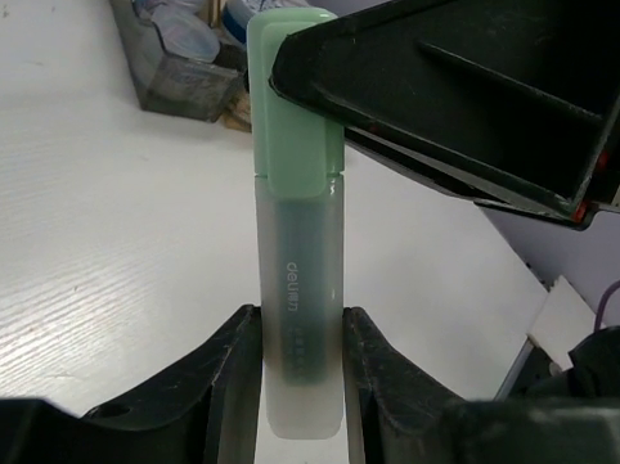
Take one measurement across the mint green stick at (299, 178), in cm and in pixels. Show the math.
Real size ≈ 11.4 cm
Opposite edges: (291, 8), (313, 439)
Size in the image = √((313 - 291)² + (439 - 8)²) = 432 px
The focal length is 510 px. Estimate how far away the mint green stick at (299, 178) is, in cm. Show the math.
Distance from the camera = focal length · real size / size in the image = 510 · 11.4 / 432 = 13.5 cm
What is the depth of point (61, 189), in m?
0.336
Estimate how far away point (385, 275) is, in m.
0.493
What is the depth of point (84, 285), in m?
0.310
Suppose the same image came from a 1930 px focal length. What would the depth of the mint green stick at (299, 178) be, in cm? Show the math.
Distance from the camera = focal length · real size / size in the image = 1930 · 11.4 / 432 = 50.9 cm
